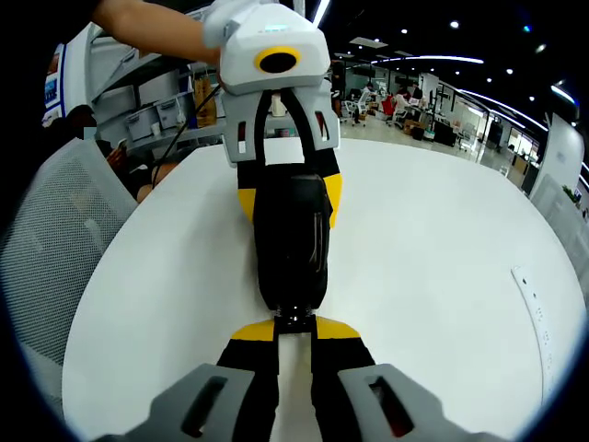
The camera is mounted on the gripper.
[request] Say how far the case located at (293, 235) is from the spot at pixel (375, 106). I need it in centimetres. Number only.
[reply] 542.4
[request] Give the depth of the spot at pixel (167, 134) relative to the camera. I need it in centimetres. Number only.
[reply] 87.9
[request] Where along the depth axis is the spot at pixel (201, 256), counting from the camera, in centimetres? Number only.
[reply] 17.9
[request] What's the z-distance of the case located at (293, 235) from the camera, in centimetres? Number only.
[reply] 10.8
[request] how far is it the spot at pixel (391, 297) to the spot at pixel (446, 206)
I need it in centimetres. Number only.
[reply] 21.0
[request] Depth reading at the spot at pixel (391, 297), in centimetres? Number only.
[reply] 14.4
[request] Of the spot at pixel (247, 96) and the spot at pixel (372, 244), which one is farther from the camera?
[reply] spot at pixel (372, 244)
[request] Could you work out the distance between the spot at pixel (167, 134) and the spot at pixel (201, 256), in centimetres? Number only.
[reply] 114.9
